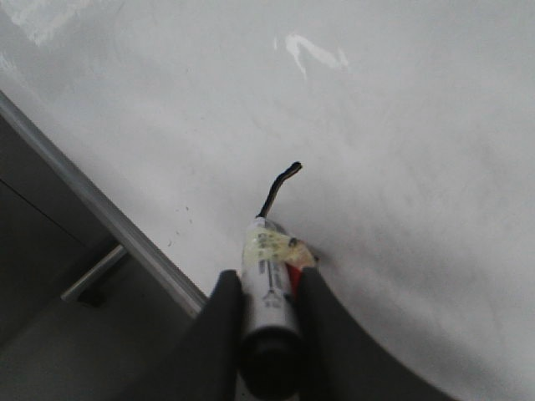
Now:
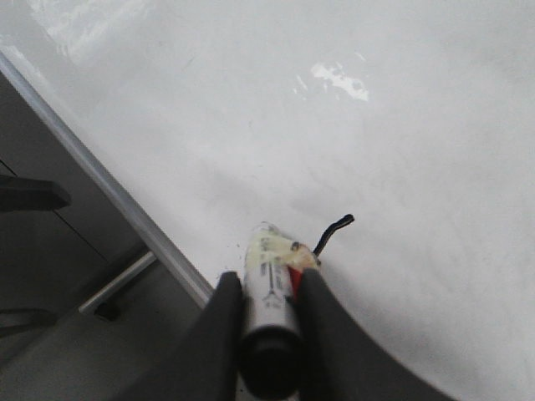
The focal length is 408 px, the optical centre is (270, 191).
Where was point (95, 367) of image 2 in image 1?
[83, 353]
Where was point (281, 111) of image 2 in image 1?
[217, 52]
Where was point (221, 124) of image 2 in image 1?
[158, 76]
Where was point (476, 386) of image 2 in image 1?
[438, 337]
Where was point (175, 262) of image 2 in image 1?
[125, 234]
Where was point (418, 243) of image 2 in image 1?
[369, 186]
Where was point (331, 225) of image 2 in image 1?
[279, 175]
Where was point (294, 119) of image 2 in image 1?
[232, 59]
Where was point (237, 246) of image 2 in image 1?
[185, 209]
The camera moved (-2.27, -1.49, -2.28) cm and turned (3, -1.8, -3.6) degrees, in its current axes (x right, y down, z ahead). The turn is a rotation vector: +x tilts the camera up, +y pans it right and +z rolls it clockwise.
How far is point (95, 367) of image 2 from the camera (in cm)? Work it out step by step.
Same point in image 1: (83, 353)
Lens distortion: small
Without the rotation = (83, 353) rotated by (-3, 1.8, 3.6) degrees = (84, 364)
Shift in x = 84 - 95 = -11 px
Pixels from centre = 84 - 270 = -186 px
Depth = (focal length * move right - pixels from centre * move ahead) / shift = (408 * (-2.27) - (-186) * (-2.28)) / (-11) = (-926.16 - 424.08) / (-11) = -1350.24 / (-11) = 122.7 cm
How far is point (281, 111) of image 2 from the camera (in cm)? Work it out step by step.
Same point in image 1: (217, 52)
Lens distortion: small
Without the rotation = (217, 52) rotated by (-3, 1.8, 3.6) degrees = (239, 73)
Shift in x = 239 - 281 = -42 px
Pixels from centre = 239 - 270 = -31 px
Depth = (focal length * move right - pixels from centre * move ahead) / shift = (408 * (-2.27) - (-31) * (-2.28)) / (-42) = (-926.16 - 70.68) / (-42) = -996.84 / (-42) = 23.7 cm
